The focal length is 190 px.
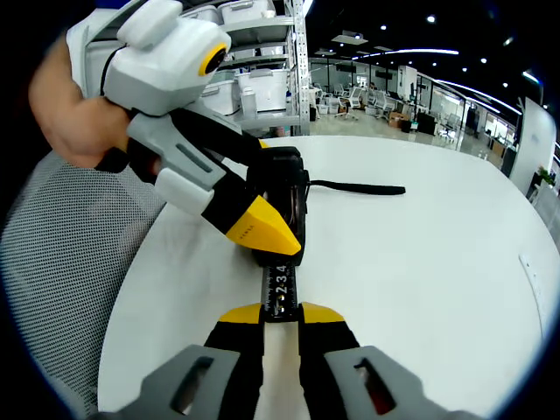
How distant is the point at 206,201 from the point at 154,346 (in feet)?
0.43

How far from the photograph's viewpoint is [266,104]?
0.94m

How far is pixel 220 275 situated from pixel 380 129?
13.504 ft

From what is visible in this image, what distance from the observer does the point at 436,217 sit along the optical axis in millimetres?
186

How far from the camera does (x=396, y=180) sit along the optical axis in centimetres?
25.5

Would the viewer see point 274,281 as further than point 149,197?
No

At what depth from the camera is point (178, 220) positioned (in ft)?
0.70

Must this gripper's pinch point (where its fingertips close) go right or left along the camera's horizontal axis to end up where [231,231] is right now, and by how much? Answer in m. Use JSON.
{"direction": "left", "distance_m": 0.036}

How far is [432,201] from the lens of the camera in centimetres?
21.2

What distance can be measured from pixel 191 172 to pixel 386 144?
0.45 meters

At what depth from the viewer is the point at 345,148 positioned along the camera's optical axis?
35.8cm

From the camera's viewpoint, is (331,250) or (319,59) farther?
(319,59)

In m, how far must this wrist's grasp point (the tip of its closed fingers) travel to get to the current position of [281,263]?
0.03

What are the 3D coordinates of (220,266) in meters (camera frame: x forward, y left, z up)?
(0.160, 0.057, -0.047)

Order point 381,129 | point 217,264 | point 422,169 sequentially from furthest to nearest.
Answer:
1. point 381,129
2. point 422,169
3. point 217,264

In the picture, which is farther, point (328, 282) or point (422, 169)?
point (422, 169)

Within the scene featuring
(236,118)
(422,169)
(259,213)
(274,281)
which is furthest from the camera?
(236,118)

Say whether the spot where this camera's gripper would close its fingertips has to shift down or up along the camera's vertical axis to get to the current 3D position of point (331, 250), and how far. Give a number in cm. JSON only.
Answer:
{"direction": "up", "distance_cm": 2.9}

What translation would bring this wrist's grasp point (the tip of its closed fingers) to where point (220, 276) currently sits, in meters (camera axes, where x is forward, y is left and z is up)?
(0.025, 0.059, 0.008)

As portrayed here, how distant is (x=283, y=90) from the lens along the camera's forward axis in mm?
896

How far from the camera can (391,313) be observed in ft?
0.37

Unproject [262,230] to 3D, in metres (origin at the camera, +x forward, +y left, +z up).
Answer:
(0.112, 0.013, -0.009)

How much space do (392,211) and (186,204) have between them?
217 millimetres

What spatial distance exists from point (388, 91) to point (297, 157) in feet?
18.90

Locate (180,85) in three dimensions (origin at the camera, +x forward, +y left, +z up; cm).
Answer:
(7.9, 6.2, 7.9)

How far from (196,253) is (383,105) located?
201.64 inches

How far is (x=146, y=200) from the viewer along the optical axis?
0.24 meters
